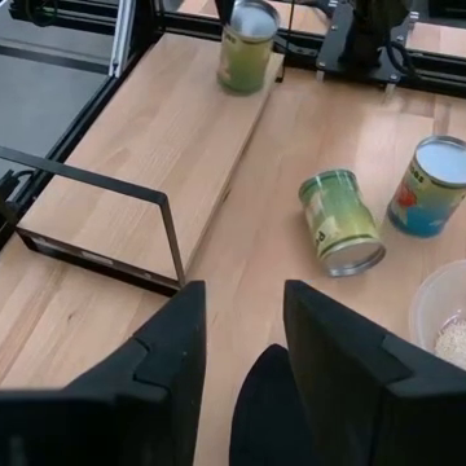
Prompt: how far is the green-labelled can near (350,247) away from the gripper tips
Response: 34.0 cm, roughly.

Prompt: Am I to the right of the tomato can near (445,168), meaning I should slide left? True or false?
Response: false

Prompt: After going 68 cm forward, am I still short of the tomato can near (445,168)? True or false?
Response: false

